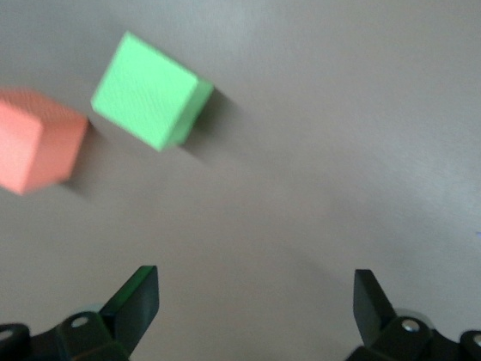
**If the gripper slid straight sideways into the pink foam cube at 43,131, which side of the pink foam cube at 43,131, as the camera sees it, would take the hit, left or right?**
right

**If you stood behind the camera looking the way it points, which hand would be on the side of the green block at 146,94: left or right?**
left

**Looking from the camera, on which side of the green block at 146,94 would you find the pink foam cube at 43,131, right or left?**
left

